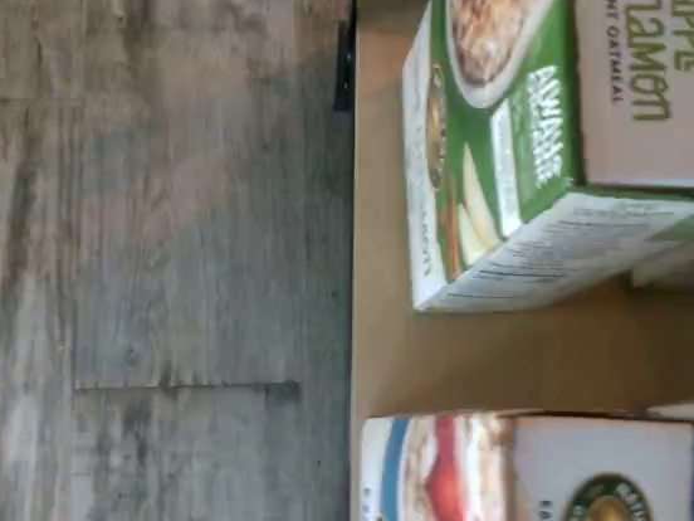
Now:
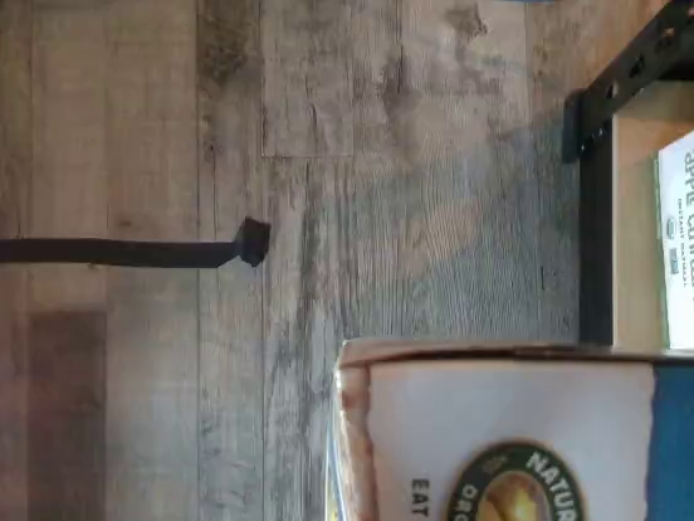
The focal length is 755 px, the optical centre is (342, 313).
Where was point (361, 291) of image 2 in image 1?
[83, 259]
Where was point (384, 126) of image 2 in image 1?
[122, 65]
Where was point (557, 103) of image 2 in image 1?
[329, 45]
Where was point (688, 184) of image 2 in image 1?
[413, 93]
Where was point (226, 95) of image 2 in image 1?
out of view
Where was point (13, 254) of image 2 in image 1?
out of view
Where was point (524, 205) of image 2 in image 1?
[289, 160]
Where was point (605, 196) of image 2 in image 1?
[353, 132]
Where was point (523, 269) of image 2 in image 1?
[286, 235]
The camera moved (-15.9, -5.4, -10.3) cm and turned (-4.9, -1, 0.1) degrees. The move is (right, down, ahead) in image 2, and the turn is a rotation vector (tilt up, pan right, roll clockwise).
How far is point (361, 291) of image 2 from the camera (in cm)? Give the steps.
In image 1: (83, 259)
Lens distortion: small
With the camera's turn undone = (83, 259) rotated by (4.9, 1, -0.1) degrees = (95, 194)
Disparity in x = 95 - 361 = -266 px
Pixels from centre = 95 - 342 = -247 px
Depth = (focal length · move right - pixels from centre · move ahead) / disparity = (755 · (-15.9) - (-247) · (-10.3)) / (-266) = (-12004.5 - 2544.1) / (-266) = -14548.6 / (-266) = 54.7 cm
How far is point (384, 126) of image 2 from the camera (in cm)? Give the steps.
In image 1: (122, 65)
Lens distortion: small
With the camera's turn undone = (122, 65) rotated by (4.9, 1, -0.1) degrees = (129, -7)
Disparity in x = 129 - 384 = -255 px
Pixels from centre = 129 - 342 = -213 px
Depth = (focal length · move right - pixels from centre · move ahead) / disparity = (755 · (-15.9) - (-213) · (-10.3)) / (-255) = (-12004.5 - 2193.9) / (-255) = -14198.4 / (-255) = 55.7 cm
